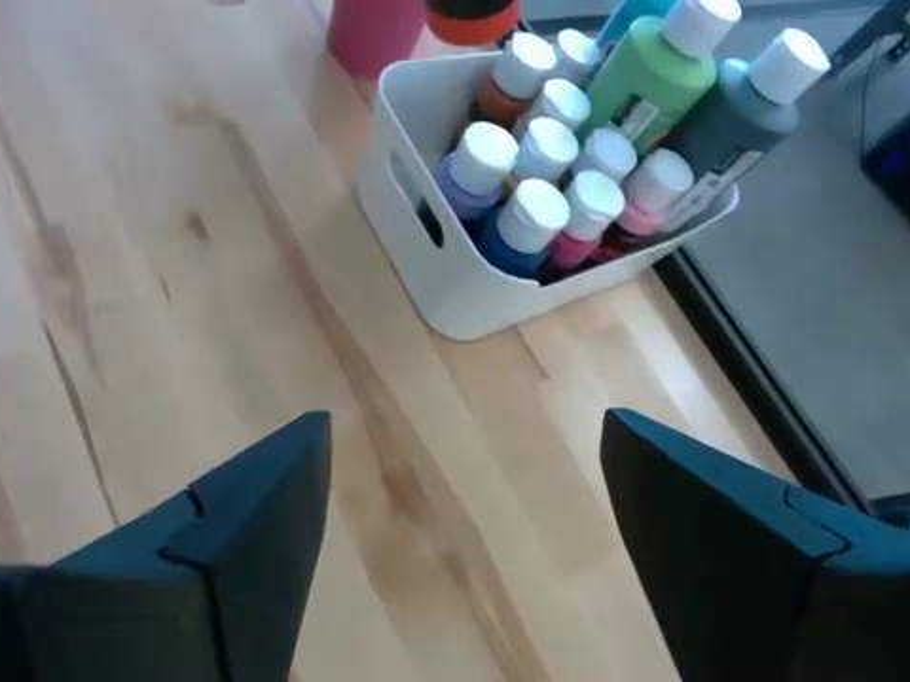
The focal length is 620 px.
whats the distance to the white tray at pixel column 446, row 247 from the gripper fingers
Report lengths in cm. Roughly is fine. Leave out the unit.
20
